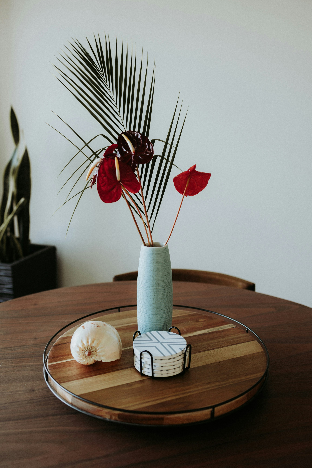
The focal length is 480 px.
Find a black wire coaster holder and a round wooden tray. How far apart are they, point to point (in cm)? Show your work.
Black wire coaster holder: at (151, 357), depth: about 85.0 cm
Round wooden tray: at (163, 397), depth: about 81.5 cm
Offset across the image: about 6.2 cm
Depth offset = 85.0 - 81.5 = 3.5 cm
Total distance = sqrt(offset across the image^2 + depth offset^2) = sqrt(6.2^2 + 3.5^2) = 7.1 cm
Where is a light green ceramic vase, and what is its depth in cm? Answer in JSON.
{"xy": [154, 289], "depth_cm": 95.7}
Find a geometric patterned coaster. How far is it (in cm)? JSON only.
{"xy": [160, 344], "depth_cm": 89.2}
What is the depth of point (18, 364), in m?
0.954
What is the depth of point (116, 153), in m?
0.952
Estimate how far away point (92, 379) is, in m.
0.858
